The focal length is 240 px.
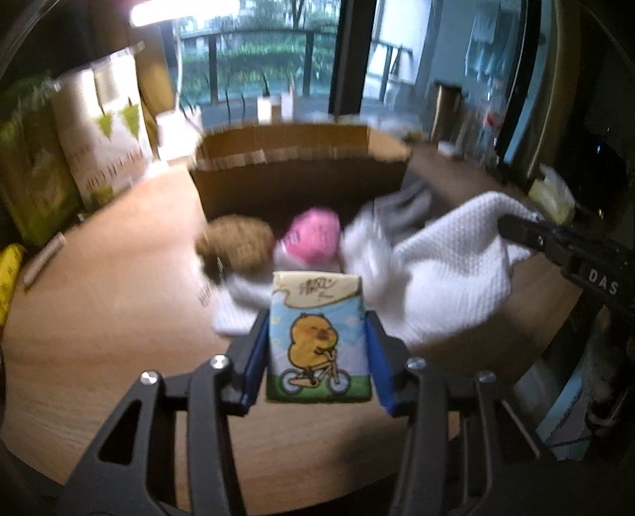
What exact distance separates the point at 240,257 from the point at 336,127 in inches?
10.54

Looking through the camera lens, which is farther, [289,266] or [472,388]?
[289,266]

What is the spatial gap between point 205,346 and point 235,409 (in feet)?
0.387

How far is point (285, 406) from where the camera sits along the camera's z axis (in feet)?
0.460

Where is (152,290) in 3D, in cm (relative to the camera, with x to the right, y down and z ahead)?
(-14.9, 3.2, 18.6)

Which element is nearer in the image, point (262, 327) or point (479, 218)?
point (262, 327)

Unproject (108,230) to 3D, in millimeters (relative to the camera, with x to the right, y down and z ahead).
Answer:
(-267, -32, 229)

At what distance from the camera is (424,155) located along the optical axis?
1.480ft

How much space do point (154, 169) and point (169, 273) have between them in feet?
0.840

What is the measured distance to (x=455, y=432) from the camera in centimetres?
12.5

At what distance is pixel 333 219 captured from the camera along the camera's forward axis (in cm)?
23.1

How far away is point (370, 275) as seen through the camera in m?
0.173

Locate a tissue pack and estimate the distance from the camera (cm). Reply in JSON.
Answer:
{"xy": [320, 337], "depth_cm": 9.9}

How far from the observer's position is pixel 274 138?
1.076ft

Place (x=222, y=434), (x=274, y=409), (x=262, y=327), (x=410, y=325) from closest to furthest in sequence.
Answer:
(x=222, y=434) → (x=262, y=327) → (x=274, y=409) → (x=410, y=325)

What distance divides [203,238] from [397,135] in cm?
45.6

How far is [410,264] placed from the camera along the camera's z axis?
186mm

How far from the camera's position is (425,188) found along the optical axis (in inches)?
13.78
